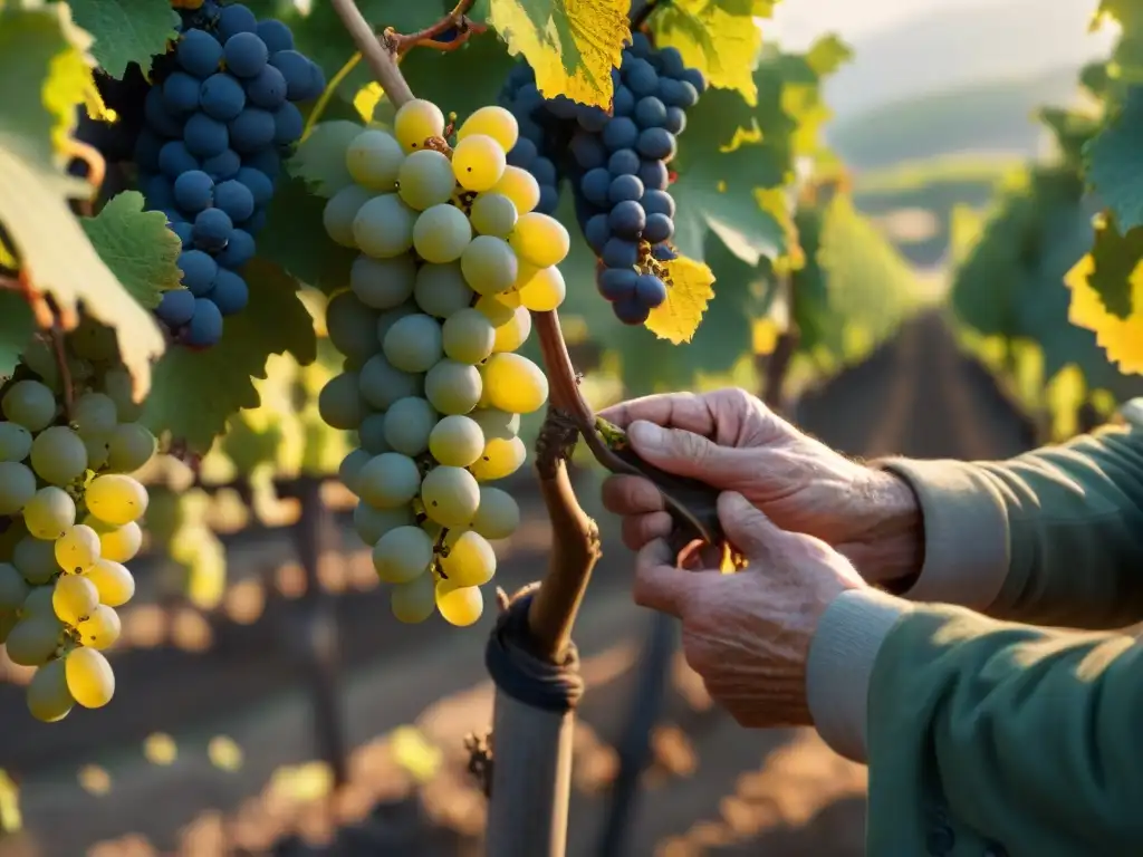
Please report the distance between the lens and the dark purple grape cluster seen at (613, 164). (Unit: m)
1.002 metres
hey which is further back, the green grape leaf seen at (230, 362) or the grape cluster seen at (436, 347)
the green grape leaf
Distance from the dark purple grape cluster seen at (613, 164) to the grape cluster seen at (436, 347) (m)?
0.198 metres
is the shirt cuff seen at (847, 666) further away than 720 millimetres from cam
yes
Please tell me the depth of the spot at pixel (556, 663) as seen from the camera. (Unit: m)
1.027 metres
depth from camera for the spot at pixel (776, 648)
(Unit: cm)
101.8 centimetres
